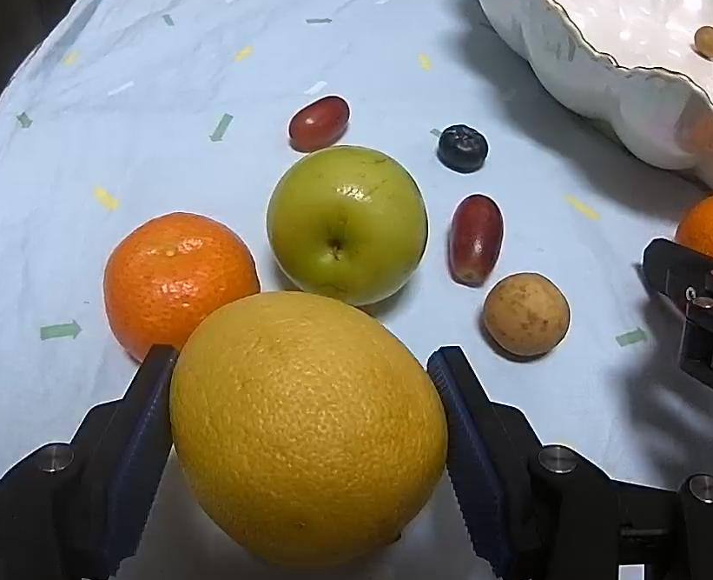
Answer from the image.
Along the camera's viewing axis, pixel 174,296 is 5.1 inches out.
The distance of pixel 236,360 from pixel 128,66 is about 8.5 inches.
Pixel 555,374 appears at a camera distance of 6.4 inches.
